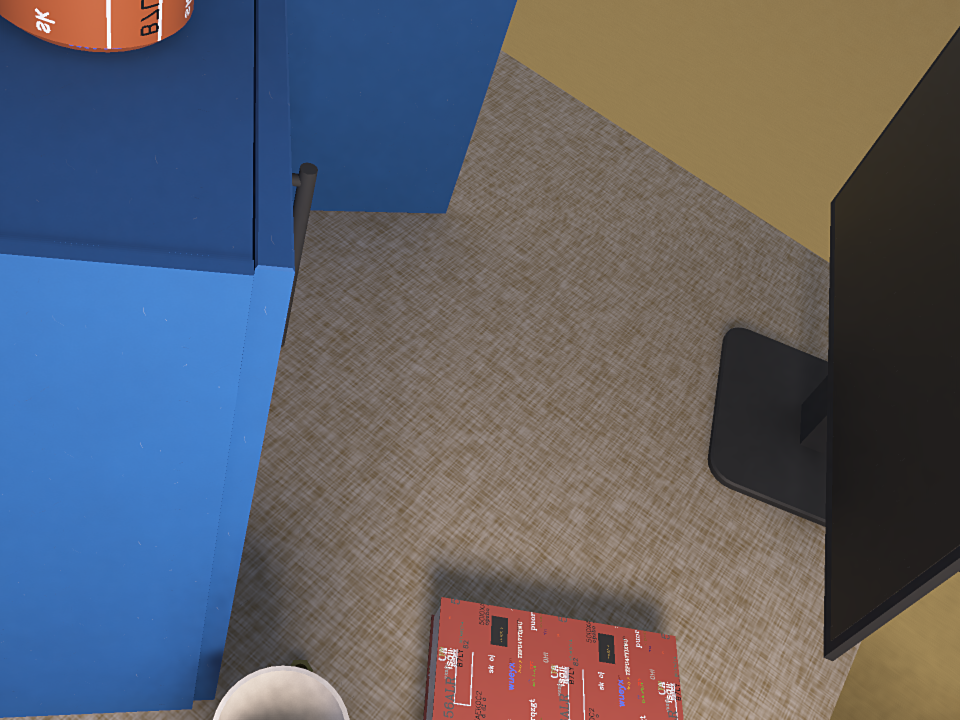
Find which of the monitor at <869, 379> and the surface at <9, 303> lies farther from the camera.
=> the monitor at <869, 379>
Is it the case that the surface at <35, 396> lies farther from the camera than the surface at <693, 389>? Answer yes or no.
=> no
From this vantage point, how far off is the surface at <885, 140> in meters?
=> 1.031 m
The surface at <622, 472> is it farther from camera than the surface at <136, 303>? Answer yes or no.
=> yes
The surface at <925, 62> is less than 2 m from camera, true? Answer yes or no.
=> no
How far apart, point to point, are the surface at <35, 396> and the monitor at <869, 379> in meters?
=> 0.694 m
